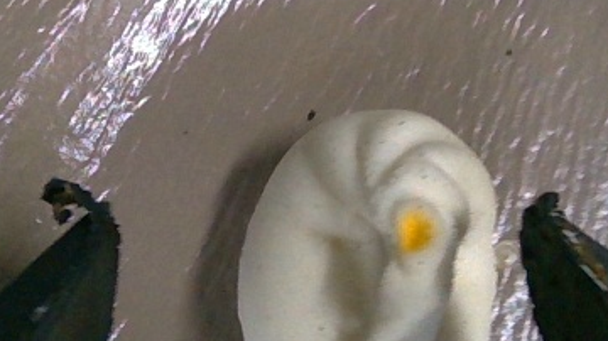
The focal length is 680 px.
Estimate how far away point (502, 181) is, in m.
0.147
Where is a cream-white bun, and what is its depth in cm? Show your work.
Location: (365, 257)
Endpoints: (238, 279), (493, 284)
Apparent size = √((493 − 238)² + (284 − 279)²) = 255 px
True size ≈ 4.3 cm
Distance = focal length × true size ÷ apparent size = 680 × 4.3 ÷ 255 = 11.5 cm
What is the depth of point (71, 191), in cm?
13.6
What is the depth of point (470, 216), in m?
0.106
